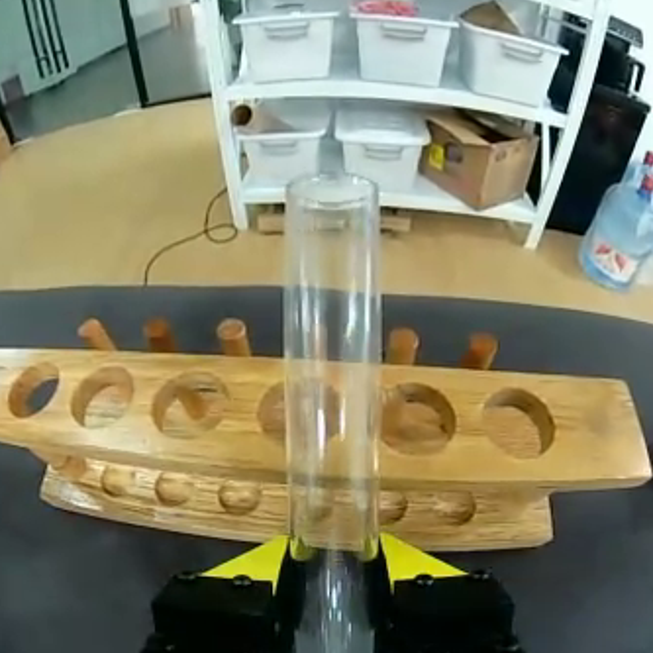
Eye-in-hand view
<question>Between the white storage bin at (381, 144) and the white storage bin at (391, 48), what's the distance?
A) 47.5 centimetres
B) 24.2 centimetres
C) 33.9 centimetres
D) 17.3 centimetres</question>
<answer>C) 33.9 centimetres</answer>
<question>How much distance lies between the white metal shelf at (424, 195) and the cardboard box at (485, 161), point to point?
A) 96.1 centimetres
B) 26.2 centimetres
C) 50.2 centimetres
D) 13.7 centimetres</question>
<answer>B) 26.2 centimetres</answer>
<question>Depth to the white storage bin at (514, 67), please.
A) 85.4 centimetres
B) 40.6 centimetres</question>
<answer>A) 85.4 centimetres</answer>
